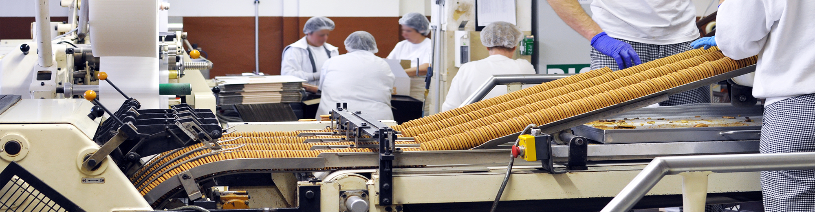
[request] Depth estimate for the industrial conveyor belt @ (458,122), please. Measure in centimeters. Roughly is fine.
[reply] That's 324 cm.
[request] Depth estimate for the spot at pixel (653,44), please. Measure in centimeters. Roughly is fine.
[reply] That's 414 cm.
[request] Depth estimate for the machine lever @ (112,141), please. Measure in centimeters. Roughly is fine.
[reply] That's 257 cm.
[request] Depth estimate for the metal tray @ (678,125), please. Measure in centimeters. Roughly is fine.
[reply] That's 331 cm.
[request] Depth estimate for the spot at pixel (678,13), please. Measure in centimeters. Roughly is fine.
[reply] That's 416 cm.
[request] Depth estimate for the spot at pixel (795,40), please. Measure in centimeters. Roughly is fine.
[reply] That's 292 cm.
